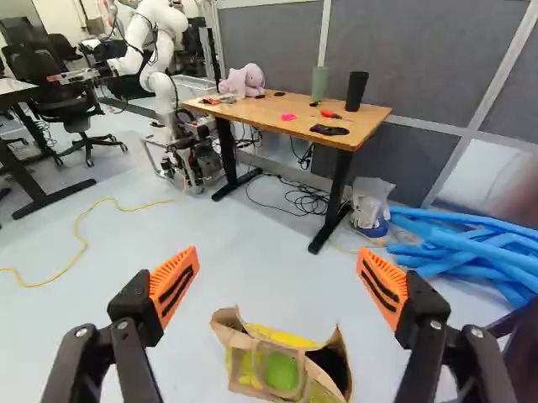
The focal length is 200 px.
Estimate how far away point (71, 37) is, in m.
4.373
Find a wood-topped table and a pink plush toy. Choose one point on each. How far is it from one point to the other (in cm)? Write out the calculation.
Wood-topped table: at (261, 117), depth ≈ 95.1 cm
Pink plush toy: at (245, 81), depth ≈ 112.0 cm
Gap across the image ≈ 30.1 cm
Depth gap = 112.0 - 95.1 = 16.9 cm
Distance = sqrt(gap across the image^2 + depth gap^2) = sqrt(30.1^2 + 16.9^2) = 34.5 cm
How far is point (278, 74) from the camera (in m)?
1.312
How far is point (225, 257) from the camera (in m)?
1.195
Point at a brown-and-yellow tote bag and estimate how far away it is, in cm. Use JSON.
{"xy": [282, 373], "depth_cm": 66.9}
